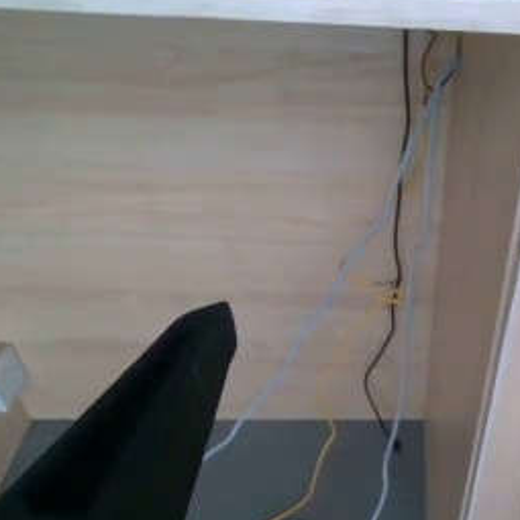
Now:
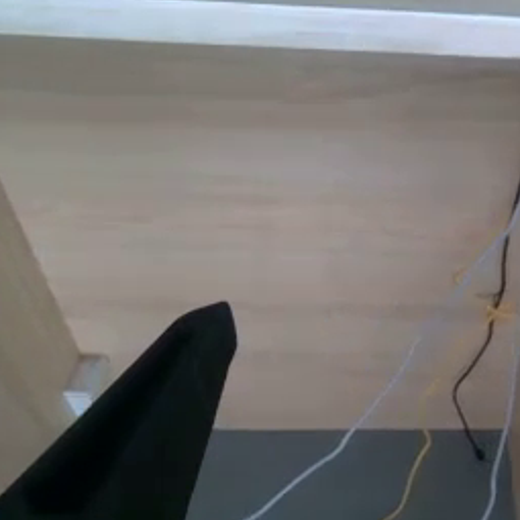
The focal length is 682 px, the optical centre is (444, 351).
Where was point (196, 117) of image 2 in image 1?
[68, 98]
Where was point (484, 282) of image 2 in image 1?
[381, 269]
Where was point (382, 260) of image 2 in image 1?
[276, 245]
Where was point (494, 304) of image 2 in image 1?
[393, 292]
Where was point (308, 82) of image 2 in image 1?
[178, 63]
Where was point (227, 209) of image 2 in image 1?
[112, 192]
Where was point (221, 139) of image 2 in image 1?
[96, 121]
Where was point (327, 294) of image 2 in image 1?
[225, 280]
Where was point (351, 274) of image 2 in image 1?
[247, 260]
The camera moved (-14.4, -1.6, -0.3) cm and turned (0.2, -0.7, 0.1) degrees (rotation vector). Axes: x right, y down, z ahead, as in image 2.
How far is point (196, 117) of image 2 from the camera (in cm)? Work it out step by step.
In image 1: (68, 98)
Lens distortion: small
Corrected for the turn = (68, 98) rotated by (-0.2, 0.7, -0.1) degrees = (79, 103)
Disparity in x = 79 - 196 = -117 px
Pixels from centre = 79 - 444 = -365 px
Depth = (focal length * move right - pixels from centre * move ahead) / disparity = (682 * (-14.4) - (-365) * (-0.3)) / (-117) = (-9820.8 - 109.5) / (-117) = -9930.3 / (-117) = 84.9 cm
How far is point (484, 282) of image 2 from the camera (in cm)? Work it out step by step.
In image 1: (381, 269)
Lens distortion: small
Corrected for the turn = (381, 269) rotated by (-0.2, 0.7, -0.1) degrees = (389, 272)
Disparity in x = 389 - 484 = -95 px
Pixels from centre = 389 - 444 = -55 px
Depth = (focal length * move right - pixels from centre * move ahead) / disparity = (682 * (-14.4) - (-55) * (-0.3)) / (-95) = (-9820.8 - 16.5) / (-95) = -9837.3 / (-95) = 103.6 cm
